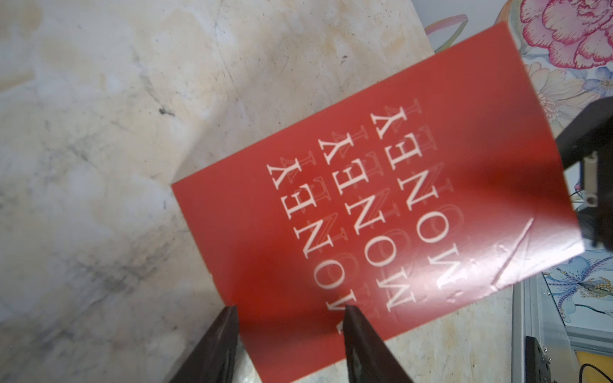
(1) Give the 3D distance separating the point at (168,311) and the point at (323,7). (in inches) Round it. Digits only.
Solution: 8
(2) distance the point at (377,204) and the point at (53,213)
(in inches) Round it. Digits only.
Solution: 4
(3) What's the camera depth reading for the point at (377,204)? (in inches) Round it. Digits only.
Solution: 4
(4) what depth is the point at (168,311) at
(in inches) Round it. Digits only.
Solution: 3
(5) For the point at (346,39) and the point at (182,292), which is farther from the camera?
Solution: point at (346,39)
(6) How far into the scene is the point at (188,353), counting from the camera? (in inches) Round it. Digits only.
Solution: 3
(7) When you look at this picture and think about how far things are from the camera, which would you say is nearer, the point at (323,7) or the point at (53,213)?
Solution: point at (53,213)
